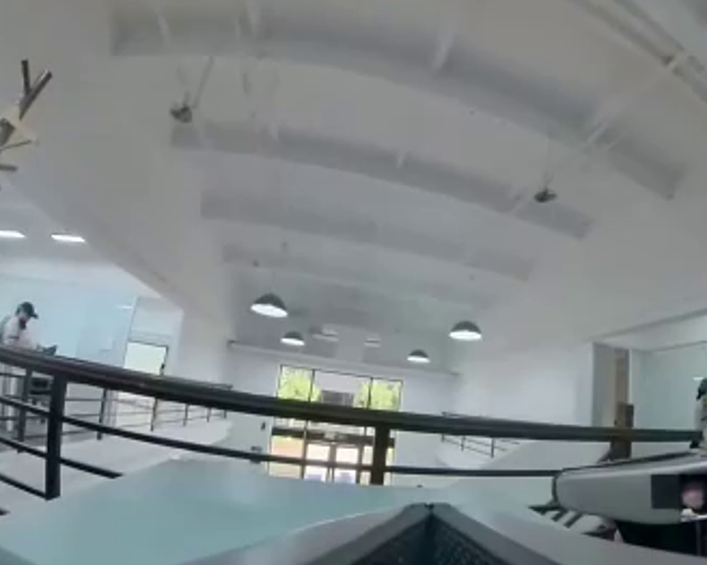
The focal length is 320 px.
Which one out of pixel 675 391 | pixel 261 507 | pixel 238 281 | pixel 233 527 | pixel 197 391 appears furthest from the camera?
pixel 238 281

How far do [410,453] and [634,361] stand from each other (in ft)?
17.800

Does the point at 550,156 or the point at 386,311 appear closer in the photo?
the point at 550,156

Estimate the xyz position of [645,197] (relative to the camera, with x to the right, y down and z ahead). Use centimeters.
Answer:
(344.1, -122.0, 301.0)

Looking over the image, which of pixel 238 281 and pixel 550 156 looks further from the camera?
pixel 238 281

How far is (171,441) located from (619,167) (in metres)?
4.152

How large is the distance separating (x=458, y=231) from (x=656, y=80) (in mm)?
3439

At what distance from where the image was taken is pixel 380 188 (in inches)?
177.52

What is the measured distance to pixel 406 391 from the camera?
6.751m

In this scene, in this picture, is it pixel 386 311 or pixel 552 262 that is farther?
pixel 386 311

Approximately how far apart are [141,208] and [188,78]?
6.167ft

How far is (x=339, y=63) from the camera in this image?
2658mm

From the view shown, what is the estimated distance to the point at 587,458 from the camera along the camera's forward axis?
2631 millimetres

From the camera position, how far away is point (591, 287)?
3766mm

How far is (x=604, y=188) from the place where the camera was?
3230 mm

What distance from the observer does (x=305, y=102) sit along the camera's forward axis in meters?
3.438

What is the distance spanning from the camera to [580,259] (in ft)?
13.475

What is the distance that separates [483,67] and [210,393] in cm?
312.1

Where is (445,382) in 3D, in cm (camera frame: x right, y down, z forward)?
(200.8, 222.4, 680.0)

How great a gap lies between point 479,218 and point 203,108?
3.830m

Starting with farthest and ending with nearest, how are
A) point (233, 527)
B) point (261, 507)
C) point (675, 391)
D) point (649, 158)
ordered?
point (675, 391)
point (649, 158)
point (261, 507)
point (233, 527)

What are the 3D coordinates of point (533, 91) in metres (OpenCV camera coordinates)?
(1.525, -1.814, 2.544)

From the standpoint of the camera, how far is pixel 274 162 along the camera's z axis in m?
4.411
